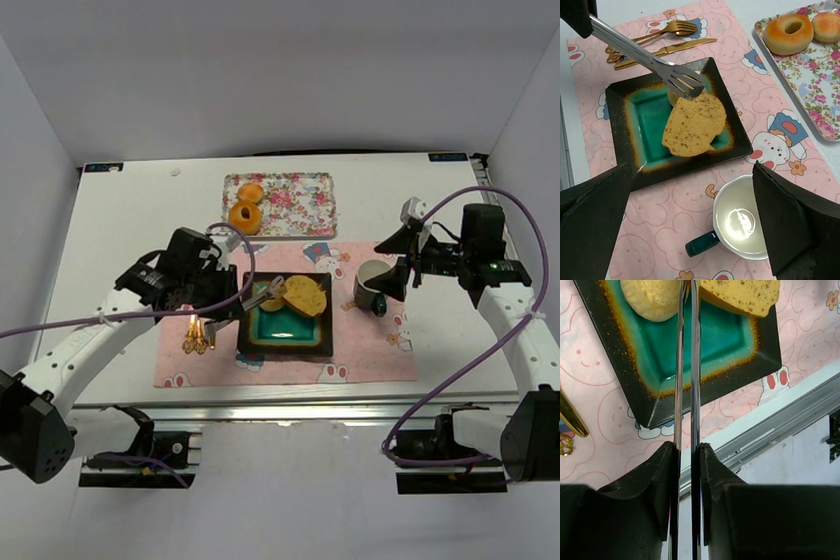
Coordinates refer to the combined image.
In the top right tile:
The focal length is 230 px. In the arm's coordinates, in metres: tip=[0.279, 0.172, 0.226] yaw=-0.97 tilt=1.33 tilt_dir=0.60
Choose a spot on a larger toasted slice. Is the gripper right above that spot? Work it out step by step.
Larger toasted slice: pixel (693, 125)
Where the gripper would land: (699, 214)
Offset right in the image: about -0.010 m
Offset up in the image: about 0.123 m
Image right, in the arm's axes = (cos(yaw), sin(yaw)) = (cos(-0.97), sin(-0.97)) = (0.565, -0.825)
Image up, in the arm's axes = (-sin(yaw), cos(yaw)) = (0.825, 0.565)
Move = offset right * image right + offset up * image up = -0.010 * (0.565, -0.825) + 0.123 * (0.825, 0.565) = (0.096, 0.078) m
Target = tip + move = (0.279, 0.172) + (0.096, 0.078) = (0.375, 0.250) m
Distance to move = sqrt(0.096^2 + 0.078^2) = 0.124 m
Lined up (within 0.02 m)? 0.124 >= 0.02, so no
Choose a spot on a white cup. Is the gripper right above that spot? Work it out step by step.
White cup: pixel (742, 219)
Where the gripper would land: (699, 214)
Offset right in the image: about 0.061 m
Offset up in the image: about -0.007 m
Image right, in the arm's axes = (cos(yaw), sin(yaw)) = (cos(-0.97), sin(-0.97)) = (0.565, -0.825)
Image up, in the arm's axes = (-sin(yaw), cos(yaw)) = (0.825, 0.565)
Move = offset right * image right + offset up * image up = 0.061 * (0.565, -0.825) + (-0.007) * (0.825, 0.565) = (0.029, -0.054) m
Target = tip + move = (0.279, 0.172) + (0.029, -0.054) = (0.308, 0.118) m
Distance to move = sqrt(0.029^2 + (-0.054)^2) = 0.061 m
Lined up (within 0.02 m)? 0.061 >= 0.02, so no
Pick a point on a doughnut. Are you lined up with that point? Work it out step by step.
Doughnut: pixel (788, 34)
Where the gripper would land: (699, 214)
Offset right in the image: about 0.163 m
Offset up in the image: about 0.316 m
Image right, in the arm's axes = (cos(yaw), sin(yaw)) = (cos(-0.97), sin(-0.97)) = (0.565, -0.825)
Image up, in the arm's axes = (-sin(yaw), cos(yaw)) = (0.825, 0.565)
Move = offset right * image right + offset up * image up = 0.163 * (0.565, -0.825) + 0.316 * (0.825, 0.565) = (0.353, 0.044) m
Target = tip + move = (0.279, 0.172) + (0.353, 0.044) = (0.632, 0.216) m
Distance to move = sqrt(0.353^2 + 0.044^2) = 0.356 m
Lined up (within 0.02 m)? 0.356 >= 0.02, so no
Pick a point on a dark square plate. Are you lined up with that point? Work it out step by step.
Dark square plate: pixel (615, 128)
Where the gripper would land: (699, 214)
Offset right in the image: about -0.141 m
Offset up in the image: about 0.135 m
Image right, in the arm's axes = (cos(yaw), sin(yaw)) = (cos(-0.97), sin(-0.97)) = (0.565, -0.825)
Image up, in the arm's axes = (-sin(yaw), cos(yaw)) = (0.825, 0.565)
Move = offset right * image right + offset up * image up = -0.141 * (0.565, -0.825) + 0.135 * (0.825, 0.565) = (0.032, 0.193) m
Target = tip + move = (0.279, 0.172) + (0.032, 0.193) = (0.311, 0.365) m
Distance to move = sqrt(0.032^2 + 0.193^2) = 0.196 m
Lined up (within 0.02 m)? 0.196 >= 0.02, so no
